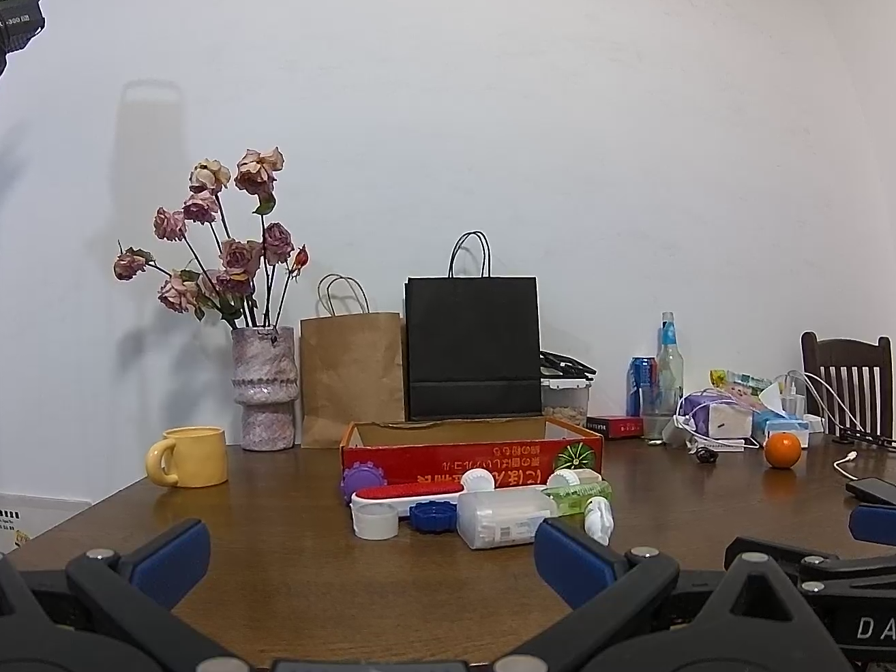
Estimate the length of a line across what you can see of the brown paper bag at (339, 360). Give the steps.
True span ~ 20.9 cm
Edge pixels: (300, 362), (402, 359)
Span in pixels = sqrt((402 - 300)**2 + (362 - 359)**2) = 102 px
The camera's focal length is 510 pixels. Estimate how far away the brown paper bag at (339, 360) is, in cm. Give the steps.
Distance = focal length * true span / span in pixels = 510 * 20.9 / 102 = 104.5 cm
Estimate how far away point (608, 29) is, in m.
0.977
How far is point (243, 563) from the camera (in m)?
0.433
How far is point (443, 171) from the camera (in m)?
1.028
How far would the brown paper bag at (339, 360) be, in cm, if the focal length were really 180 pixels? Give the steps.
Distance = focal length * true span / span in pixels = 180 * 20.9 / 102 = 36.9 cm
